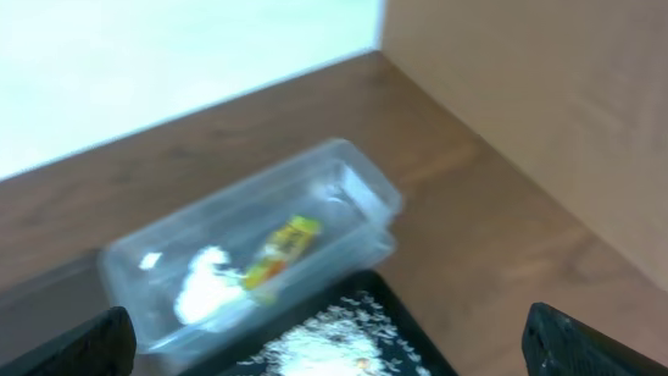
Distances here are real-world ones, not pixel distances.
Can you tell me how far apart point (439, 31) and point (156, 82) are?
0.477 meters

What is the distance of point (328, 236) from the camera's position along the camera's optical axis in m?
0.550

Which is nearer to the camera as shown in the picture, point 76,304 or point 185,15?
point 76,304

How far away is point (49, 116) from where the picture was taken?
0.568 meters

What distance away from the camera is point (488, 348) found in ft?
1.531

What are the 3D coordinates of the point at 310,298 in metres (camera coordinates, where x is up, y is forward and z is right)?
(-0.137, 0.489, -0.030)

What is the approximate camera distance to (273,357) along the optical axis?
44.4 centimetres

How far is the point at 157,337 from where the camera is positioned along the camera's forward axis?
0.441m

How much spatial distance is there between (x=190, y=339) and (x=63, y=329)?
0.552 feet

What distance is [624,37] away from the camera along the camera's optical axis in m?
0.450

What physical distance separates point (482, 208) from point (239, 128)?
1.364 ft

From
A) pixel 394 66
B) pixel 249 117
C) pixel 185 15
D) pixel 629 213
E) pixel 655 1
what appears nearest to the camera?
pixel 655 1

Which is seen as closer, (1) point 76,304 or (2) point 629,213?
(1) point 76,304

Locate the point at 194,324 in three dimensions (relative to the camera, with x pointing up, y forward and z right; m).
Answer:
(-0.145, 0.413, -0.149)

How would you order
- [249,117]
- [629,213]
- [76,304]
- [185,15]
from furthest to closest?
[249,117] → [185,15] → [629,213] → [76,304]

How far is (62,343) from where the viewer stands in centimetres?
7.3

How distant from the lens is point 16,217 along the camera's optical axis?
1.801 ft

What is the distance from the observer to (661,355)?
18.60 inches

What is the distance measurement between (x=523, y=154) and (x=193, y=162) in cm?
52.4

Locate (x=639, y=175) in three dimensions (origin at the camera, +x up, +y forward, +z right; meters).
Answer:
(0.016, 0.495, 0.375)

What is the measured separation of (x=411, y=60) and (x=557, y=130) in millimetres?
312

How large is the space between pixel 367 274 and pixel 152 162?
38.4cm

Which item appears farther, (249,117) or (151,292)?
(249,117)
